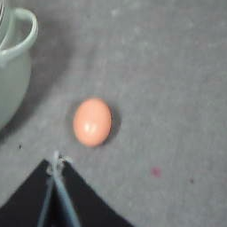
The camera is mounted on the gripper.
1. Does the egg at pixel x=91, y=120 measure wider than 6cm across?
No
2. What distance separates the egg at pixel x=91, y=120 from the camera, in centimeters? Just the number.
43.6
